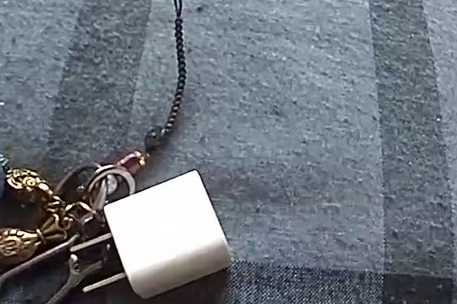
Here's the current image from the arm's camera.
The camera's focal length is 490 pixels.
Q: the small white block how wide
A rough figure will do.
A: I'd put it at 1 inch.
